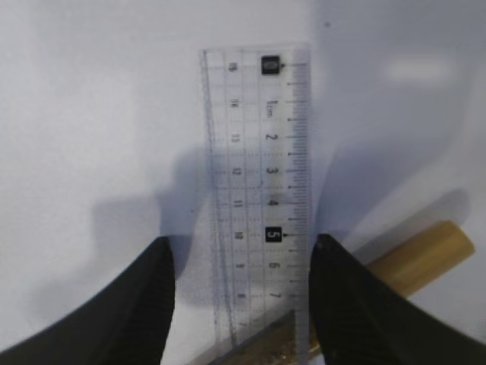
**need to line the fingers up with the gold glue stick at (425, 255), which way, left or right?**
right

